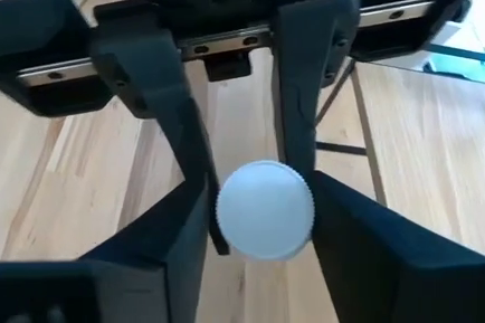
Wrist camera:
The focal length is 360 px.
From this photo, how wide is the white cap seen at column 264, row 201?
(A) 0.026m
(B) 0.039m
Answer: (A)
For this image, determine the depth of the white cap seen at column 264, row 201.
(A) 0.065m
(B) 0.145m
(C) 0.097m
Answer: (C)
